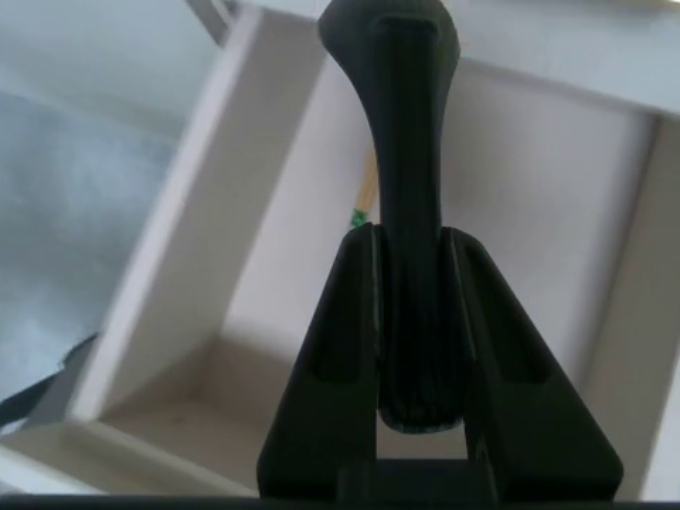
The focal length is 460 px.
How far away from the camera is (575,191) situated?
1.324ft

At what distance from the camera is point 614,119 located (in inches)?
15.85

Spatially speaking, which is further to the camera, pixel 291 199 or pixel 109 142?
pixel 109 142

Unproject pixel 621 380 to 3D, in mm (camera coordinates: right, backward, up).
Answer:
(194, -304, -87)

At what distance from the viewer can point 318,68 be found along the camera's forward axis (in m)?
0.46

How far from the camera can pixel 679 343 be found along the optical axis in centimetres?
24.5

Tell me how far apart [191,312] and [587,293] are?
13.26 inches

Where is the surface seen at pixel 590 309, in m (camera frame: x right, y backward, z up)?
(0.217, -0.384, -0.048)

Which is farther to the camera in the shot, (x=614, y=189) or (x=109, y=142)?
(x=109, y=142)

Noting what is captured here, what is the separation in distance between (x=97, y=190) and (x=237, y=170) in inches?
27.12

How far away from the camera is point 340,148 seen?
1.511 ft

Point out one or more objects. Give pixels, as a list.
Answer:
- spoon (393, 85)

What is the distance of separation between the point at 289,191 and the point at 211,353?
0.17 meters

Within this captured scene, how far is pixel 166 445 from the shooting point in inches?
12.40

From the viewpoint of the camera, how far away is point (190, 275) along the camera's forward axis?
367 mm

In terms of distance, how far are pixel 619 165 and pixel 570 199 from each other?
0.05m

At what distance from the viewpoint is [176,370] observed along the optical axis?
39.2 centimetres
